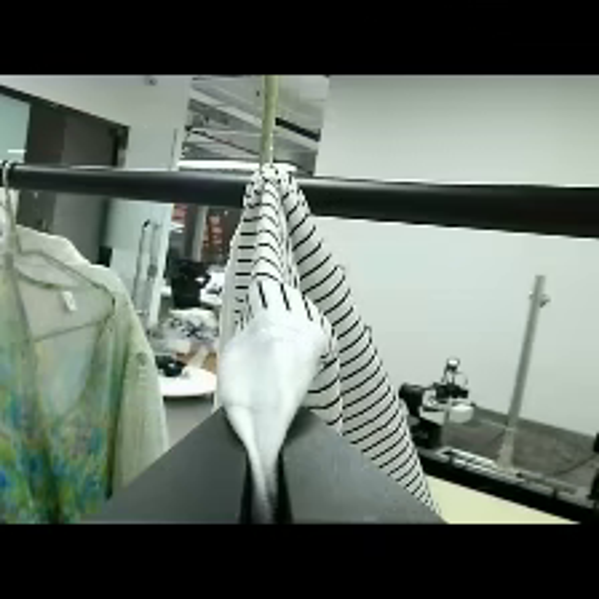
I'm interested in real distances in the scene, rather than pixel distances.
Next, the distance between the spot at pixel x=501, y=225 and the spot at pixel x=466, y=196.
around 3 cm
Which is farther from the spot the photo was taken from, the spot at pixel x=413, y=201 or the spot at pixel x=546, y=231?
the spot at pixel x=413, y=201
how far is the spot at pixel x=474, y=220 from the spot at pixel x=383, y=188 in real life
around 7 cm
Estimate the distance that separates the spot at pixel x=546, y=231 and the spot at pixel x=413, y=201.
around 8 cm
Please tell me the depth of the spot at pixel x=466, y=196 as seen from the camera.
around 37 cm
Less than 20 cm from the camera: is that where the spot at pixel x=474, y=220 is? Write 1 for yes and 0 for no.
0
